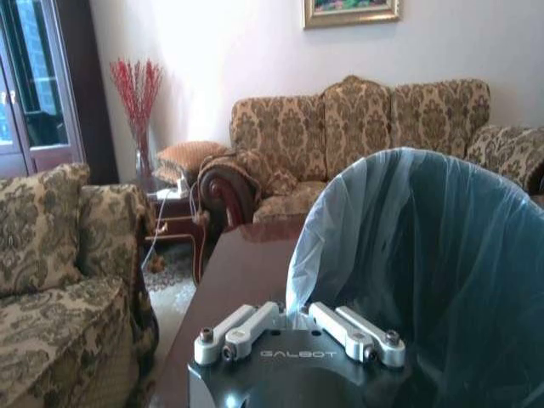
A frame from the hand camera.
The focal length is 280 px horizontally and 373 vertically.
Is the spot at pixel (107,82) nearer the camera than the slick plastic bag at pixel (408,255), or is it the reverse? The slick plastic bag at pixel (408,255)
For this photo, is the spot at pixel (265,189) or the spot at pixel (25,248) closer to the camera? The spot at pixel (25,248)
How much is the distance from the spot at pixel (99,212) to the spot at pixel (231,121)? Roughly 1.25 metres
